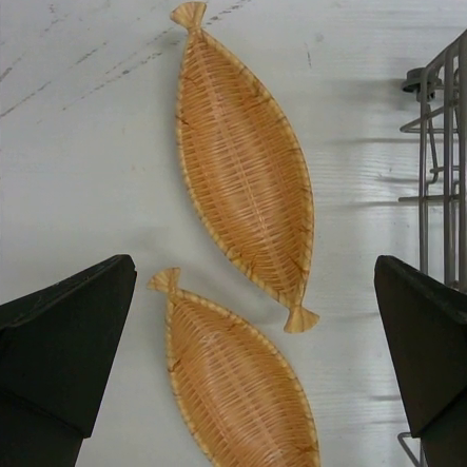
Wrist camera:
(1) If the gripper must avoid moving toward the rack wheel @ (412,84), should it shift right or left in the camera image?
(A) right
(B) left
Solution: (B)
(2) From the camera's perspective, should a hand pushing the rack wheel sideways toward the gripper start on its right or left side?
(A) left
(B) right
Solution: (B)
